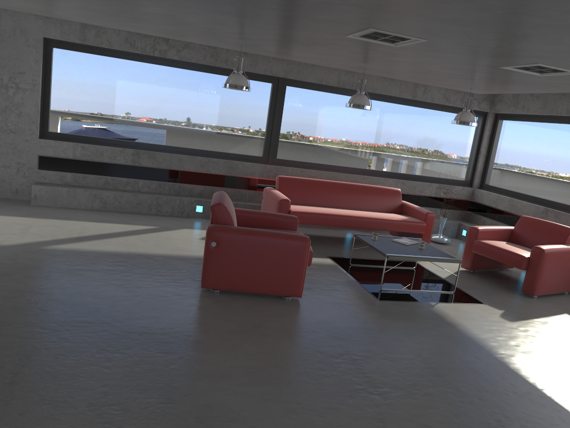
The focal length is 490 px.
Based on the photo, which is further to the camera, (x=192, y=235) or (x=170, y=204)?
(x=170, y=204)

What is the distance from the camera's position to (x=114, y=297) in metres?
4.46

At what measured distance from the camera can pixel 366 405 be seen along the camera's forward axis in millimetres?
3296

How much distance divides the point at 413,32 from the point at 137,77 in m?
5.10

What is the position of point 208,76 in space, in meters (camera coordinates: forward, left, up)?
(8.14, 1.26, 2.27)

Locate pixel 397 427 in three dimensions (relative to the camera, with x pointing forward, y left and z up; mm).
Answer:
(3107, -709, -1340)

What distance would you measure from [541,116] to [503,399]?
6.34 meters

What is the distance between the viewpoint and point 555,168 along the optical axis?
8.19 m

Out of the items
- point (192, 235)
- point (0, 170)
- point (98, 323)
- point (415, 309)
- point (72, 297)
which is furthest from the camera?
point (0, 170)

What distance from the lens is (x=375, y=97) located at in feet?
29.4

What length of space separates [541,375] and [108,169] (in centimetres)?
657

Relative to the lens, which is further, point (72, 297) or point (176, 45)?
point (176, 45)

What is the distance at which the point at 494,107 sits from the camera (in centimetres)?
945

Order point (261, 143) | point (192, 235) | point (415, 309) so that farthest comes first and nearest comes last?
point (261, 143) > point (192, 235) > point (415, 309)

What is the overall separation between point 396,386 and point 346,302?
1615 mm

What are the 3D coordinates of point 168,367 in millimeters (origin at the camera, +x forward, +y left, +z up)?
(3421, 804, -1063)

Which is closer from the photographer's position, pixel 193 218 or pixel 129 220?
pixel 129 220

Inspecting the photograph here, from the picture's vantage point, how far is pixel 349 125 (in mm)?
8992

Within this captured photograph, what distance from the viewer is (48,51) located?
7.40 metres

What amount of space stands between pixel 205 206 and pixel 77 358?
490 cm

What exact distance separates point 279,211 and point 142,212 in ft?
7.62

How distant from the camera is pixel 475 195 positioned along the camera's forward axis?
9.79m

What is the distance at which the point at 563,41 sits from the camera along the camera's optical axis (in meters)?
3.71
